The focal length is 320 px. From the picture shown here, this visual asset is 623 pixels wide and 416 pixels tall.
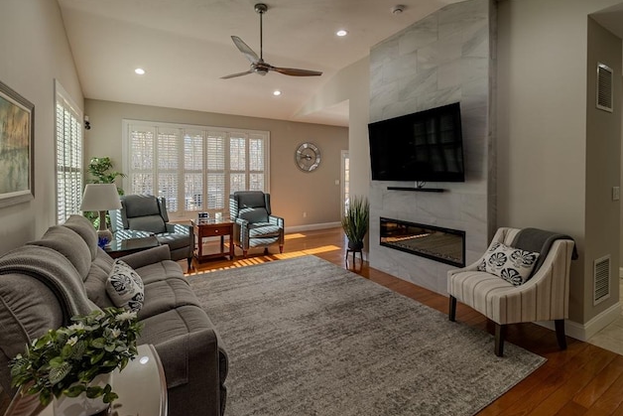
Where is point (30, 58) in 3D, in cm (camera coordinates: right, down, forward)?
(-217, -116, 246)

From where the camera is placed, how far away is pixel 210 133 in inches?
266

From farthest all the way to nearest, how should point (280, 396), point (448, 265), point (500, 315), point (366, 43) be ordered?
point (366, 43) > point (448, 265) > point (500, 315) > point (280, 396)

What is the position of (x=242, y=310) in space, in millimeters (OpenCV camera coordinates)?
(-702, 1040, 3261)

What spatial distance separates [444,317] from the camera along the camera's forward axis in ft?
10.2

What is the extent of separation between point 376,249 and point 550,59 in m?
2.93

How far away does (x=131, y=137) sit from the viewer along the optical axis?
6006 mm

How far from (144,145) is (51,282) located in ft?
17.8

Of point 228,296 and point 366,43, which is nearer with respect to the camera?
point 228,296

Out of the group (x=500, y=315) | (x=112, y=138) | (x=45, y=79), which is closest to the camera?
(x=500, y=315)

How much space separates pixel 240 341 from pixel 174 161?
15.8ft

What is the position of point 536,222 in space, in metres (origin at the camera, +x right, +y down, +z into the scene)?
(2.10, 0.14, 3.01)

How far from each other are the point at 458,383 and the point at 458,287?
0.89 meters

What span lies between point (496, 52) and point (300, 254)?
3937 millimetres

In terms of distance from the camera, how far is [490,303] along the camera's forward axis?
96.4 inches

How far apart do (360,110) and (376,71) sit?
26.9 inches

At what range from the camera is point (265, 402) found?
76.7 inches

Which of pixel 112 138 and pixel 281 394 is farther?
pixel 112 138

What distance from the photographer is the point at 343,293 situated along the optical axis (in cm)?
372

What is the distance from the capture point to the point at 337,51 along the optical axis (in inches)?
185

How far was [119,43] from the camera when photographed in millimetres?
4179

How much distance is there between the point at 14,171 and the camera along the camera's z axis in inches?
83.3
